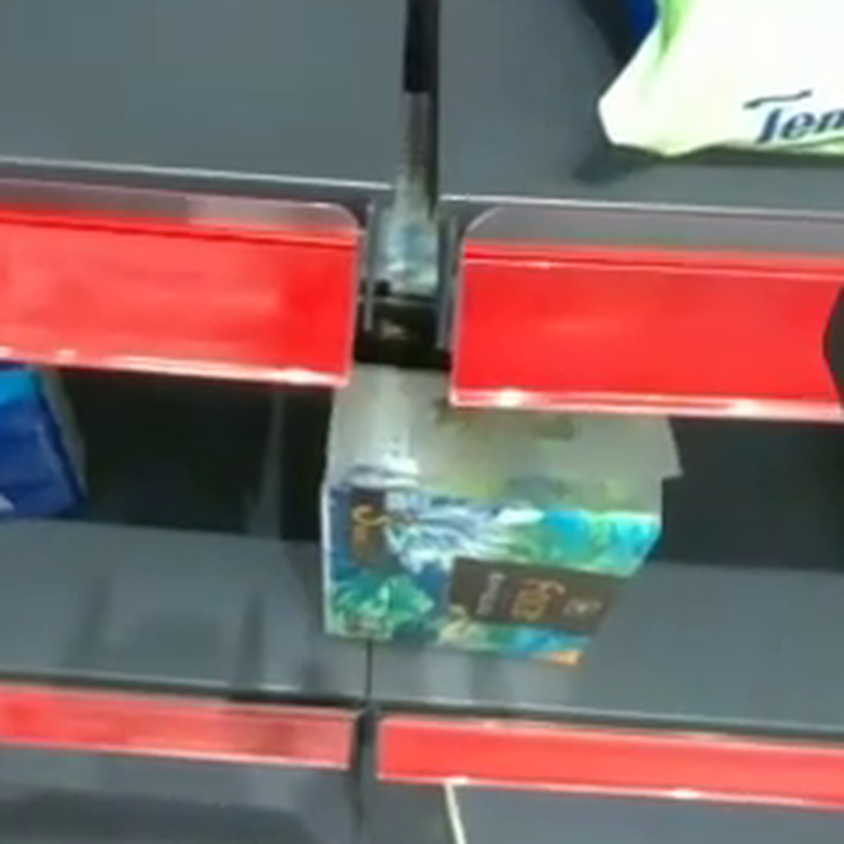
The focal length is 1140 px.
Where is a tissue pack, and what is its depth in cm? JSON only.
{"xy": [488, 502], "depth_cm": 46.4}
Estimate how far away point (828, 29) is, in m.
0.234
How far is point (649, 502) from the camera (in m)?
0.458
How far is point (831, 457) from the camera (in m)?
0.684
